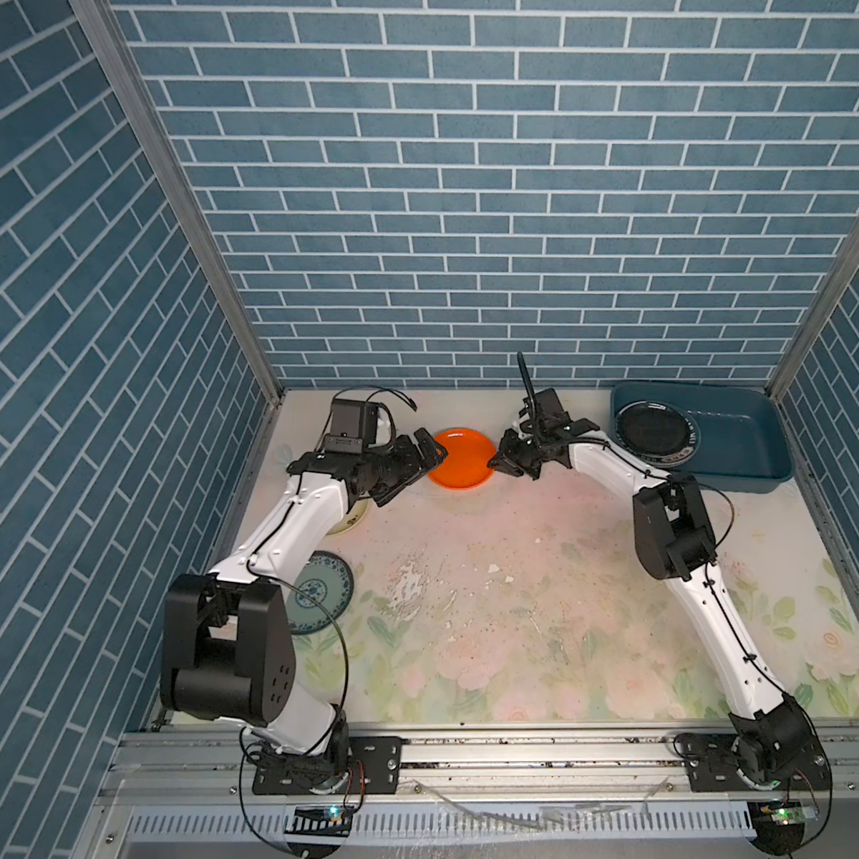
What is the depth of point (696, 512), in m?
0.716
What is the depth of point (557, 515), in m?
1.045
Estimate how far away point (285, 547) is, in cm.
51.0
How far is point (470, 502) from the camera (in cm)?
105.0
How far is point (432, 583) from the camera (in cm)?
94.1
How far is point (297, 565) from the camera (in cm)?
53.2
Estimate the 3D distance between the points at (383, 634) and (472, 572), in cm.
18.3
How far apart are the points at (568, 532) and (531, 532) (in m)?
0.070
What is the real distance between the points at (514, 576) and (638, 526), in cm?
31.6
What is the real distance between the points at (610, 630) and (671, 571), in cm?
24.1
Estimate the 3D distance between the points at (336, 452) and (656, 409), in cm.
73.3
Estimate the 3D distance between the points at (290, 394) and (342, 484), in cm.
74.2
